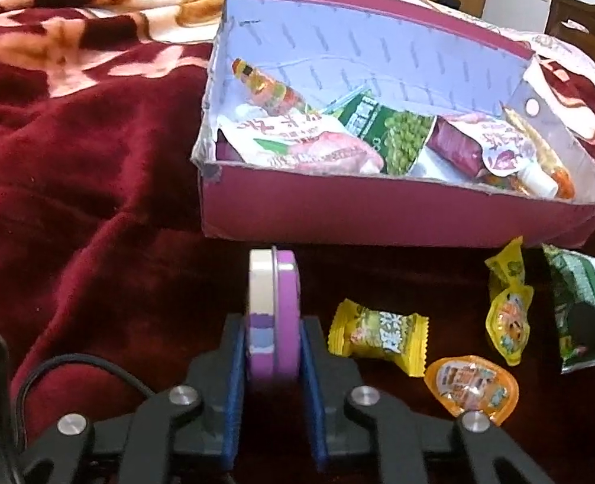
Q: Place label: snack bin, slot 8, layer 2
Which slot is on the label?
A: The label says slot 8.
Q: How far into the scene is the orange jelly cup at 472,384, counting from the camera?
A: 14.4 cm.
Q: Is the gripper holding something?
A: Yes, it is.
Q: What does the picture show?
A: A gripper holds a small purple and white item in front of an open box of packaged snacks, with more snacks lying on a dark red blanket.
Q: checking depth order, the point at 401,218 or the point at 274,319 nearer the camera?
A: The point at 274,319.
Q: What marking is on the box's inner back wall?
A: It has rows of short, darker slanted marks on a pale bluish surface.
